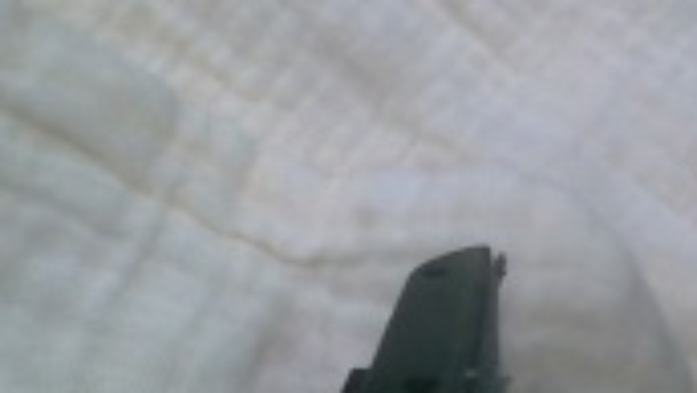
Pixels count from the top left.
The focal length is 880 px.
### How far is the surface at x=135, y=375 from the cloth at x=285, y=119?
A: 9.3 centimeters B: 4.4 centimeters
B

### How far are the surface at x=151, y=241 and the surface at x=14, y=62 from each other?
A: 3.6 centimeters B: 5.2 centimeters
A

### Measure how far the surface at x=261, y=241 and the surface at x=17, y=103 are from each other.
A: 4.3 centimeters B: 7.4 centimeters
A

### Along the viewing direction, how far away is the cloth at x=285, y=119?
A: 13.0 centimeters B: 6.3 centimeters
A

### Calculate the distance from the surface at x=172, y=176 to the surface at x=329, y=224.
A: 1.0 centimeters B: 4.2 centimeters C: 2.0 centimeters
C

### Guess how far the surface at x=14, y=62 is from the lens.
A: 3.9 centimeters B: 2.1 centimeters C: 12.9 centimeters D: 7.1 centimeters
C

### Tell me whether the surface at x=17, y=103 is closer to the camera than the surface at x=135, y=375.
A: Yes B: No
B

